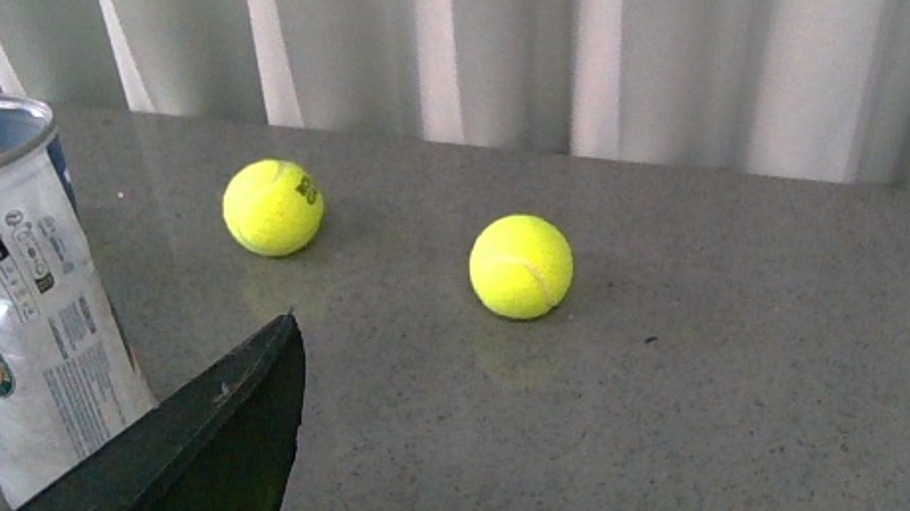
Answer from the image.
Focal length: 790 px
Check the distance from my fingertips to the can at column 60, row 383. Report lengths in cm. 32.2 centimeters
